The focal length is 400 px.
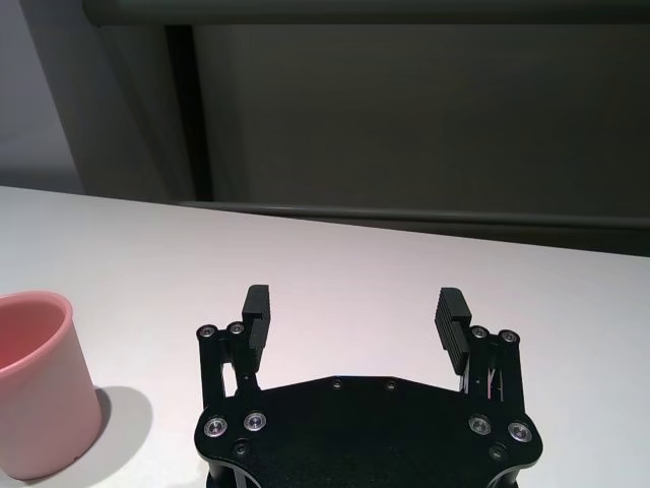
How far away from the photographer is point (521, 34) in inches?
29.65

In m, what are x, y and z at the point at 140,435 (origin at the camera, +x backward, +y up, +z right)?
(-0.240, -0.113, -0.113)

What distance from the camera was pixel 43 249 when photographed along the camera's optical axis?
1.403 ft

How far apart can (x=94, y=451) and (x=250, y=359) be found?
16.3 cm

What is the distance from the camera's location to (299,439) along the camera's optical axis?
10.0cm

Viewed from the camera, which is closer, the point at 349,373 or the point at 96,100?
the point at 349,373

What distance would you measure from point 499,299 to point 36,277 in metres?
0.435

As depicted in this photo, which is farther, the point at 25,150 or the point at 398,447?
the point at 25,150

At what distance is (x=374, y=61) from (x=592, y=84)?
17.03 inches

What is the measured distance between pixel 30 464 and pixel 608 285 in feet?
1.477

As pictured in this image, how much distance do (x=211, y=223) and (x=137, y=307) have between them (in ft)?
0.525

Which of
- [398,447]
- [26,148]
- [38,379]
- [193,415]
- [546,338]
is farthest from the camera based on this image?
[26,148]

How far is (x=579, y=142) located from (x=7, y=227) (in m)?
1.006

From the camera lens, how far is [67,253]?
16.59 inches

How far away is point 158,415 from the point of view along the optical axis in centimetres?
25.2

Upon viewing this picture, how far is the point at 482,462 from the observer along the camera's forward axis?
9.7 centimetres

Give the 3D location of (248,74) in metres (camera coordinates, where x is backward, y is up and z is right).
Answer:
(-0.840, 0.366, -0.167)

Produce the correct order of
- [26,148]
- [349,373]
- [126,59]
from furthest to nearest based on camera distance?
1. [126,59]
2. [26,148]
3. [349,373]

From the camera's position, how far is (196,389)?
26.9 centimetres

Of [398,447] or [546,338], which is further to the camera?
[546,338]

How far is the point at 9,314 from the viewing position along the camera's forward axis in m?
0.223

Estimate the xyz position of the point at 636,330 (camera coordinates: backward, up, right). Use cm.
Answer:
(-31.2, -6.5, 24.4)

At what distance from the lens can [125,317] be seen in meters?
0.333
